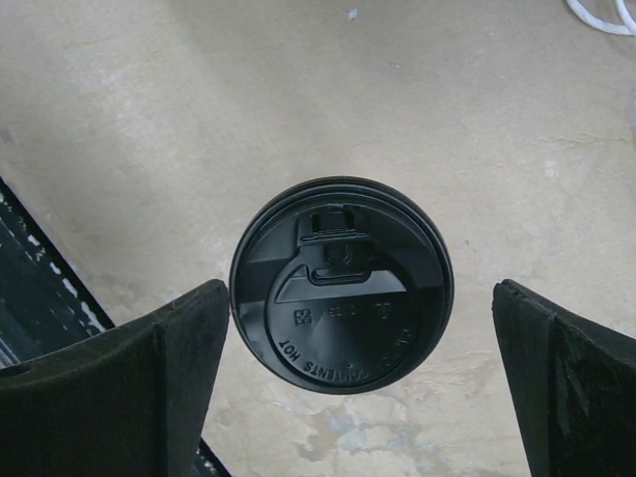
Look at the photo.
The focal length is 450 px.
Depth of the takeout coffee @ column 342, row 286 from the viewer in inches? Round it.
7 inches
The spot at column 265, row 18 — depth in inches? Round it.
10 inches
Work out which of the spot at column 412, row 253 and the tabletop @ column 176, row 89 is closer to the camera.
the spot at column 412, row 253
Verify: the spot at column 524, row 402 has smaller depth from the camera than the spot at column 70, row 306.
yes
Say whether the spot at column 376, row 273 is located less than 3 inches from the camera that shot this.
no
